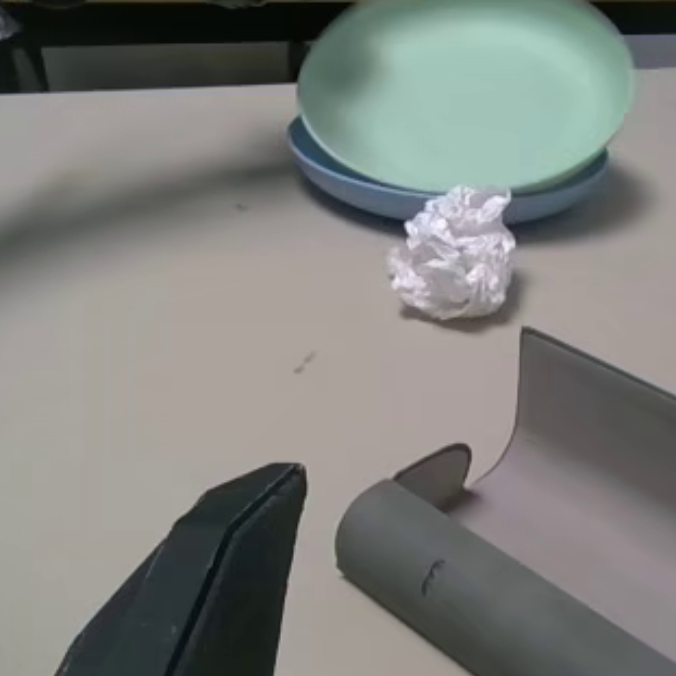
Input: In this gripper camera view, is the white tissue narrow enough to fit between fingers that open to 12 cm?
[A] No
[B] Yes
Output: [B]
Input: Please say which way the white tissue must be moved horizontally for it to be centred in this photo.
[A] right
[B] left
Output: [B]
